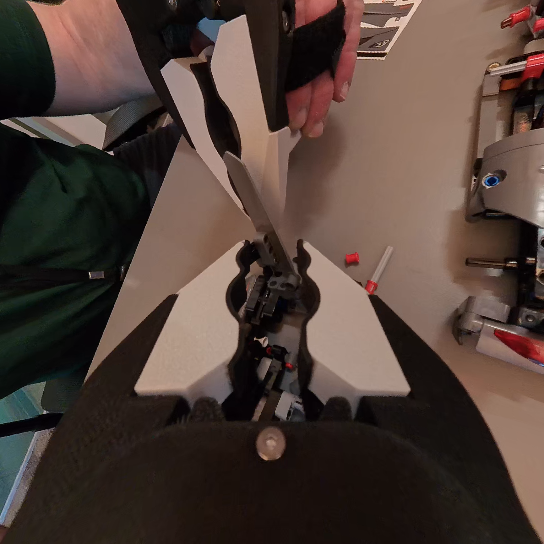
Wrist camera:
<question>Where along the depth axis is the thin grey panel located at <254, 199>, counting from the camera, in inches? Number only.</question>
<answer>5.2</answer>
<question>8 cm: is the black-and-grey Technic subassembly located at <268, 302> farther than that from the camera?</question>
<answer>yes</answer>
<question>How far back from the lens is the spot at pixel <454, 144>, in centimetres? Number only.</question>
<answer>16.6</answer>
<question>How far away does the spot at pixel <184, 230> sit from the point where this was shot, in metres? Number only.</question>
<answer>0.276</answer>
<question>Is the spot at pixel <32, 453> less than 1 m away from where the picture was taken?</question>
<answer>no</answer>
